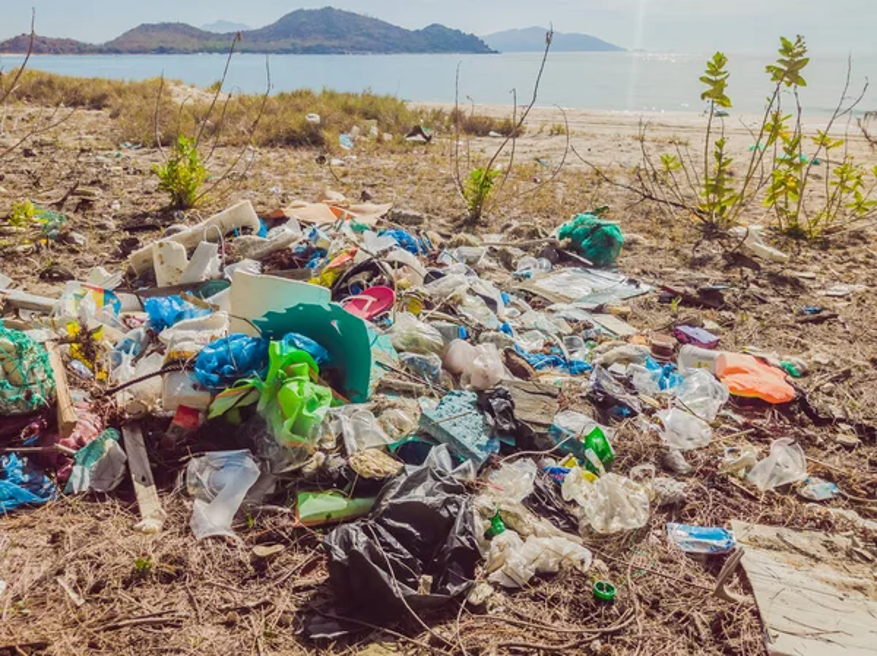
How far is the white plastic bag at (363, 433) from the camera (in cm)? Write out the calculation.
Edge pixels: (327, 416), (390, 442)
Physical span ≈ 31.0 cm
Span in the image = √((390 - 327)² + (442 - 416)²) = 68 px
Focal length ≈ 620 px
Distance from the camera = focal length × physical span / span in the image = 620 × 31.0 / 68 = 282.6 cm
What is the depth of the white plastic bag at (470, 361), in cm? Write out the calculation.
Edge pixels: (443, 364), (504, 364)
Physical span ≈ 33.0 cm
Span in the image = 504 - 443 = 61 px
Distance from the camera = focal length × physical span / span in the image = 620 × 33.0 / 61 = 335.4 cm
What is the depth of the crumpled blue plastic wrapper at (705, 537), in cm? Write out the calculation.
Edge pixels: (666, 536), (735, 542)
Physical span ≈ 28.1 cm
Span in the image = √((735 - 666)² + (542 - 536)²) = 69 px
Distance from the camera = focal length × physical span / span in the image = 620 × 28.1 / 69 = 252.5 cm
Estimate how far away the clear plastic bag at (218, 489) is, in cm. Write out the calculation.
Edge pixels: (224, 451), (224, 536)
Physical span ≈ 34.8 cm
Span in the image = 536 - 451 = 85 px
Distance from the camera = focal length × physical span / span in the image = 620 × 34.8 / 85 = 253.8 cm
